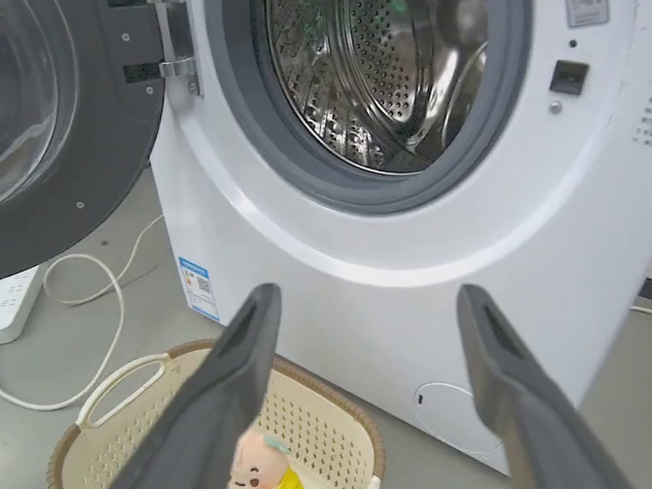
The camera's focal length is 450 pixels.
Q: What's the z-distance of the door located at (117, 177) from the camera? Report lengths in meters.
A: 0.536 meters.
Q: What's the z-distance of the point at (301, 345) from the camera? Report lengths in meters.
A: 0.640 meters.
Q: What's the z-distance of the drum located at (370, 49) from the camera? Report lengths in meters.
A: 0.786 meters.
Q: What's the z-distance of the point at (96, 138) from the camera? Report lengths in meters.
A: 0.503 meters.
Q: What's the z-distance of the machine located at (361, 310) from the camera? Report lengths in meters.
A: 0.528 meters.
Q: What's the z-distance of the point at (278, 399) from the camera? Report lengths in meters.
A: 0.531 meters.
